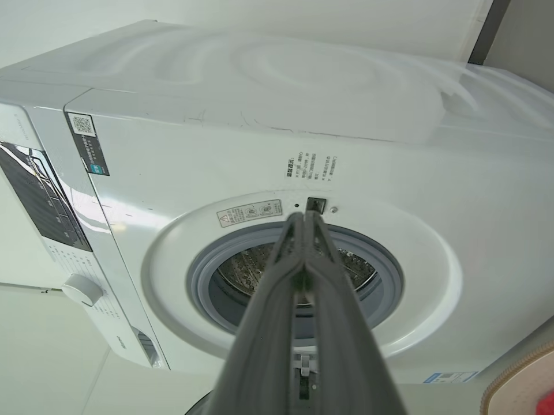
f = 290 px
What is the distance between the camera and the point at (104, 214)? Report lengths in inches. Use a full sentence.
The distance from the camera to the point at (104, 214) is 13.3 inches.
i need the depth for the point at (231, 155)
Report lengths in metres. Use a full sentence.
The distance from the camera to the point at (231, 155) is 0.272 metres.
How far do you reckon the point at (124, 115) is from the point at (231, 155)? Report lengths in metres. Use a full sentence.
The Euclidean distance from the point at (124, 115) to the point at (231, 155) measures 0.096 metres.
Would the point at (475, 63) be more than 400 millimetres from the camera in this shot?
Yes.
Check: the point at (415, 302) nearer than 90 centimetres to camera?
Yes.
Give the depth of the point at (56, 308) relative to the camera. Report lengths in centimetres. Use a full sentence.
From the lens, the point at (56, 308) is about 131.4 centimetres away.
